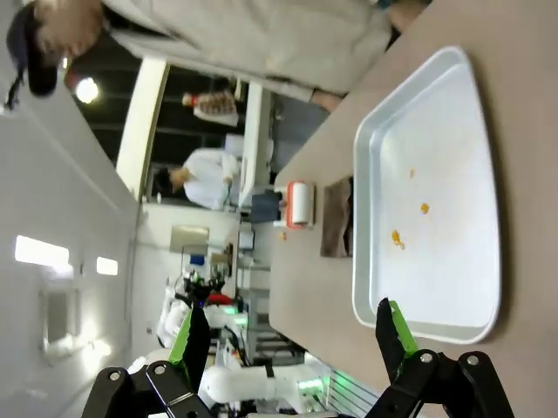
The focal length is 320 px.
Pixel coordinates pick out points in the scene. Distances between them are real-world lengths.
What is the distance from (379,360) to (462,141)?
13.93 inches

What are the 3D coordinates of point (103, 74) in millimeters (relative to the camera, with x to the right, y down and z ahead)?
(-3246, -2597, 4864)

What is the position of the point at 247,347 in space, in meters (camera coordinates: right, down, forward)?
(-0.243, 1.007, 2.269)

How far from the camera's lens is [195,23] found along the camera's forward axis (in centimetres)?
55.5

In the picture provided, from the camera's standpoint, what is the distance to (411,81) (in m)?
0.413

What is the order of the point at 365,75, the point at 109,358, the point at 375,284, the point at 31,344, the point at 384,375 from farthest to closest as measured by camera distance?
the point at 109,358
the point at 31,344
the point at 365,75
the point at 375,284
the point at 384,375

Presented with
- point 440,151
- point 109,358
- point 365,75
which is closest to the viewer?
point 440,151

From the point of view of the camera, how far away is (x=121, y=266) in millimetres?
4553

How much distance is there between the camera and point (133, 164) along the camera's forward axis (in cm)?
509.6

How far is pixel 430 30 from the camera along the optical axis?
0.390m

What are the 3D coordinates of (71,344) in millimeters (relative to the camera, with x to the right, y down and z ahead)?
(-2185, 1360, 2650)

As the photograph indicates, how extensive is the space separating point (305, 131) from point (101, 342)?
12.158 ft

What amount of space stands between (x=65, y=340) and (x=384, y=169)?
3374 millimetres

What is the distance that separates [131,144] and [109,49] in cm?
201.3

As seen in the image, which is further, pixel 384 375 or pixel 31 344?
pixel 31 344

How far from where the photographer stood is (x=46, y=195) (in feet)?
7.401

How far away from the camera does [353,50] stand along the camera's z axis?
0.608 m

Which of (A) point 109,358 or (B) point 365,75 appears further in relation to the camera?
(A) point 109,358

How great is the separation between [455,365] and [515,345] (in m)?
0.235

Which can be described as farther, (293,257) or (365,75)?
(293,257)

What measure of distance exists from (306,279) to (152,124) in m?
5.307

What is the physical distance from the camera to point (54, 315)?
2.368 meters

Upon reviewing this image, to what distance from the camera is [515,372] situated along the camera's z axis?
0.218 metres
